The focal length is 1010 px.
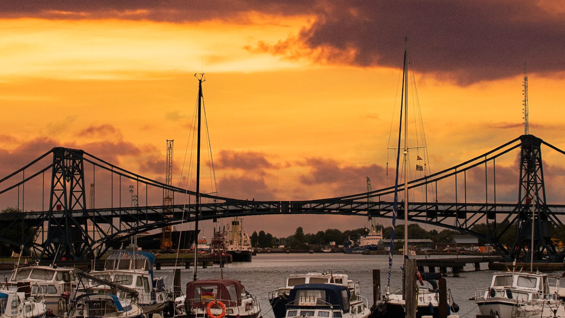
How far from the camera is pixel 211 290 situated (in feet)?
162

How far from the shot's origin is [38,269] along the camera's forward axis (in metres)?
54.7

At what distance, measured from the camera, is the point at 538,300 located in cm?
4845

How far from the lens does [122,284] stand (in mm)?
56362

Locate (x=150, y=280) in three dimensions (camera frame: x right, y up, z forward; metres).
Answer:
(-8.12, -7.46, 62.49)

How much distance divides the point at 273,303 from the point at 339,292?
6378 mm

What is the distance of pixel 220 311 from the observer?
4698 cm

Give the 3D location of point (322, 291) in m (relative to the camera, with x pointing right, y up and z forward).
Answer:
(1.88, -6.22, 47.65)

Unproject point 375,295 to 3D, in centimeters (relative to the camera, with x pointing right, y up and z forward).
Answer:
(568, -834, 6160)

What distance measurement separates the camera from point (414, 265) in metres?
48.8

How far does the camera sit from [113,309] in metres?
49.0

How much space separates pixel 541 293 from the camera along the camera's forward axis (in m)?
53.7

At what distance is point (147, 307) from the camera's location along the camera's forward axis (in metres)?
59.2

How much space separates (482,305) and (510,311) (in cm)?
228

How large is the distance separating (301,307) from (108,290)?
11080mm

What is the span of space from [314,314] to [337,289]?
6.79 feet
